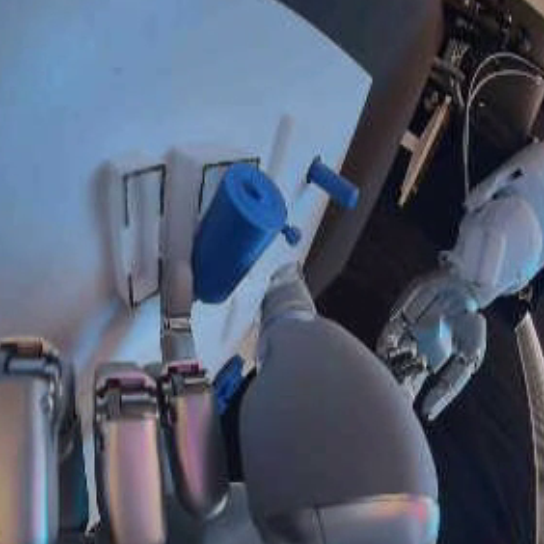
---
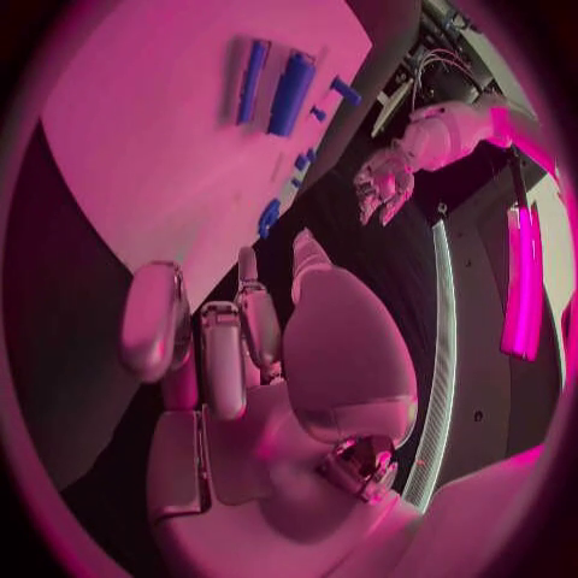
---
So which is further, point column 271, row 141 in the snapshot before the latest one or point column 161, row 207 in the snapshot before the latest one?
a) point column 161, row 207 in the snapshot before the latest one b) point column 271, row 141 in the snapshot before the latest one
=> b)
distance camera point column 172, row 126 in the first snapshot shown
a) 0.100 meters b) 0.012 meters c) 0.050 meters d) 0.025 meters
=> a)
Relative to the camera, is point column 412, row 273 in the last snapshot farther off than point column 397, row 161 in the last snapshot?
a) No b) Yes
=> b)
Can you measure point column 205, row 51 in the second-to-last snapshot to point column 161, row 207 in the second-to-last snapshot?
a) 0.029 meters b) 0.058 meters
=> b)
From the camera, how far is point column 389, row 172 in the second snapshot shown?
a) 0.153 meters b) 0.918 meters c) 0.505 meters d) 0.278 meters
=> d)
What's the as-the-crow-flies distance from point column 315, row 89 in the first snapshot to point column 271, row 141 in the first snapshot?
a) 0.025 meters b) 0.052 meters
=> b)
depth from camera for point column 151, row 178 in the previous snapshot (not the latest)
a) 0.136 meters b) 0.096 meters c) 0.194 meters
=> b)
